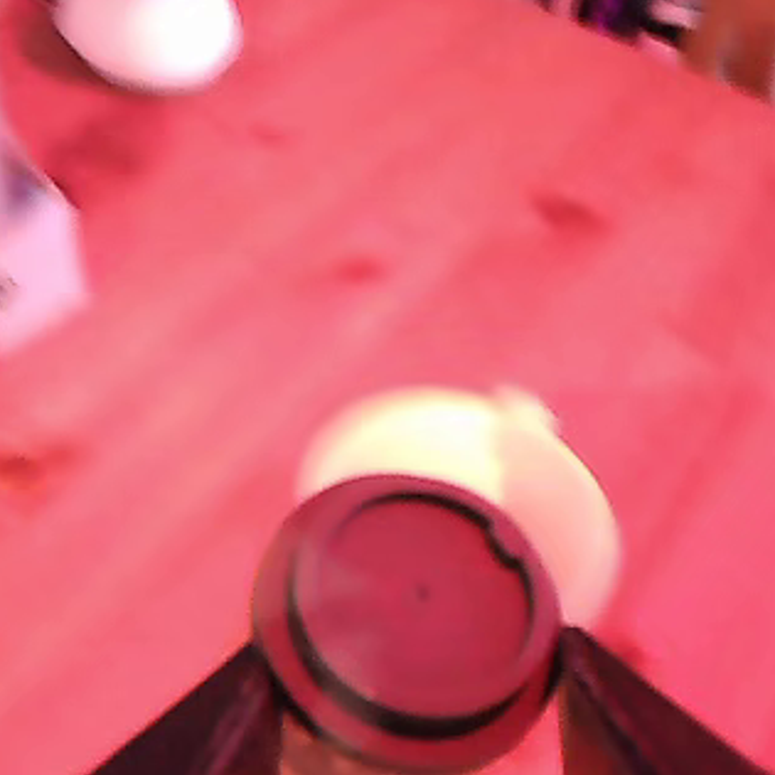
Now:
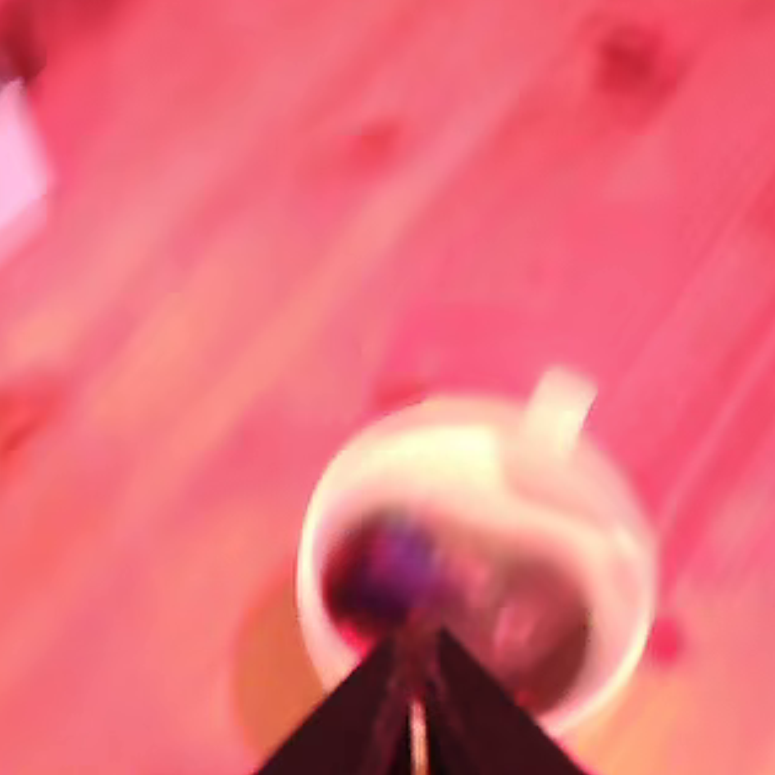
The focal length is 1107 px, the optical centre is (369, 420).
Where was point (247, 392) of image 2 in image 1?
[244, 452]
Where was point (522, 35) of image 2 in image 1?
[478, 196]
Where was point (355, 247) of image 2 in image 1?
[339, 344]
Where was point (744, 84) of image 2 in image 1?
[663, 235]
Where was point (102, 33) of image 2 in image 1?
[127, 186]
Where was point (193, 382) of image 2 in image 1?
[197, 444]
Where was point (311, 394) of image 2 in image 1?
[300, 455]
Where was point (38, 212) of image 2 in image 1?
[70, 309]
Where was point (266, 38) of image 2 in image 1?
[265, 192]
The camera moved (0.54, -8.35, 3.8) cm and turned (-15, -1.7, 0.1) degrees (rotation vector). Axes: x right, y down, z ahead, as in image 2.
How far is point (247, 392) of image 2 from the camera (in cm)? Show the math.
In image 1: (244, 452)
Lens distortion: small
With the camera's turn undone = (244, 452) rotated by (15, 1.7, -0.1) degrees = (274, 158)
Parallax in y = 158 - 392 = -234 px
Pixels from centre = 158 - 420 = -262 px
Depth = (focal length * move down - pixels from centre * move ahead) / parallax = (1107 * (-8.35) - (-262) * 3.8) / (-234) = (-9243.45 - (-995.6)) / (-234) = -8247.85 / (-234) = 35.2 cm
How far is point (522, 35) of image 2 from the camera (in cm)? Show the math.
In image 1: (478, 196)
Lens distortion: small
With the camera's turn undone = (478, 196) rotated by (15, 1.7, -0.1) degrees = (523, -132)
Parallax in y = -132 - 35 = -167 px
Pixels from centre = -132 - 420 = -552 px
Depth = (focal length * move down - pixels from centre * move ahead) / parallax = (1107 * (-8.35) - (-552) * 3.8) / (-167) = (-9243.45 - (-2097.6)) / (-167) = -7145.85 / (-167) = 42.8 cm
